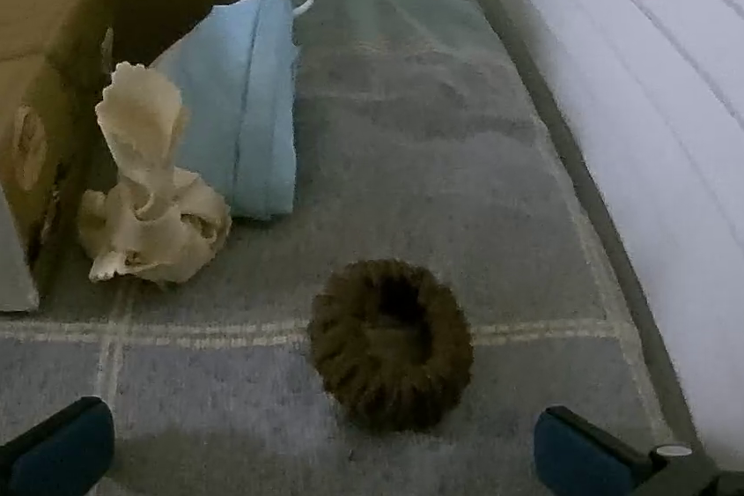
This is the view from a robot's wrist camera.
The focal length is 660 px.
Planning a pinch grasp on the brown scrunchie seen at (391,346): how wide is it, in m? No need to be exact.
0.04 m

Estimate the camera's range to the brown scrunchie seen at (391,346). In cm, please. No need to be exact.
16 cm

